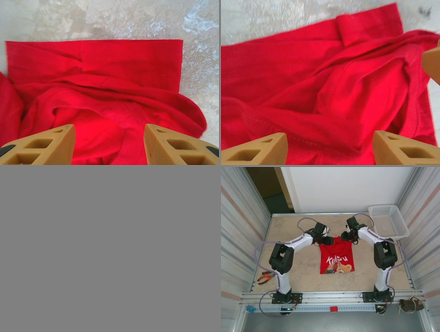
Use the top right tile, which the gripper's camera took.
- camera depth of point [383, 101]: 169mm
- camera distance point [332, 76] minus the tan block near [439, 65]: 42mm
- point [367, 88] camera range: 162mm
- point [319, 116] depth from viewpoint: 133mm
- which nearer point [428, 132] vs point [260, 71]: Point [260, 71]
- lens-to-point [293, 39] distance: 159mm
